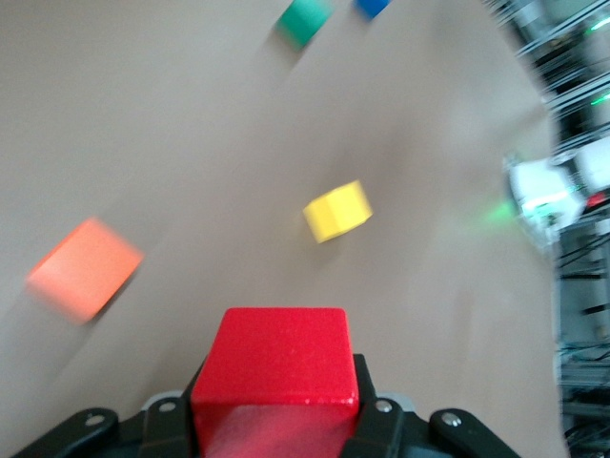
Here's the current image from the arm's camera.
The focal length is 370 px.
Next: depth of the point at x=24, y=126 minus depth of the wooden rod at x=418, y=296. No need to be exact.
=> not in this picture
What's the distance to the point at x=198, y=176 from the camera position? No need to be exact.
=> approximately 39 cm
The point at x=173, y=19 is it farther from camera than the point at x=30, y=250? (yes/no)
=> yes
